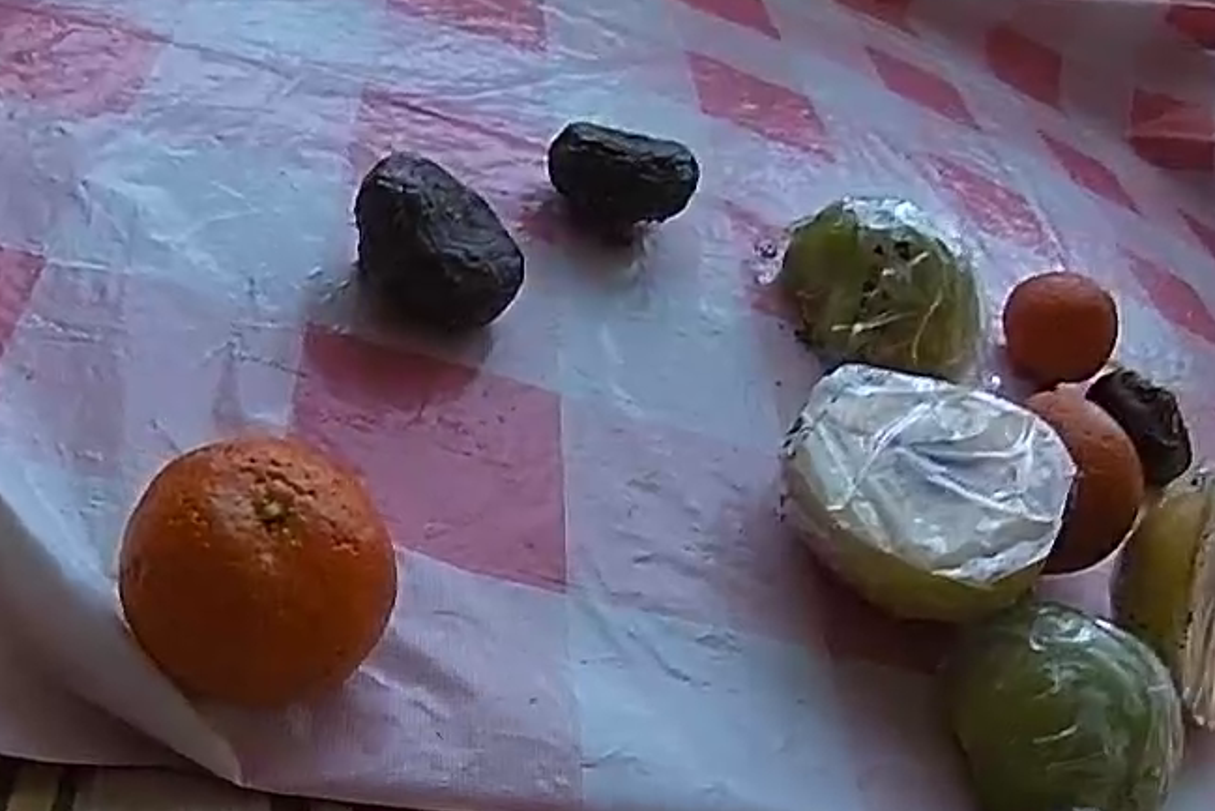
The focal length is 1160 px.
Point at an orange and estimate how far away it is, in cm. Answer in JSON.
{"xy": [255, 570], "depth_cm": 15.5}
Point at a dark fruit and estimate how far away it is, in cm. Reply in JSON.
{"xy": [431, 248], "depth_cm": 23.0}
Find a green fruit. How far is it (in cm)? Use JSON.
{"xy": [1066, 722], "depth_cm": 20.4}
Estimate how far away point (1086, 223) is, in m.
0.484
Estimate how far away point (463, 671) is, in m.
0.192
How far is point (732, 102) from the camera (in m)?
0.397
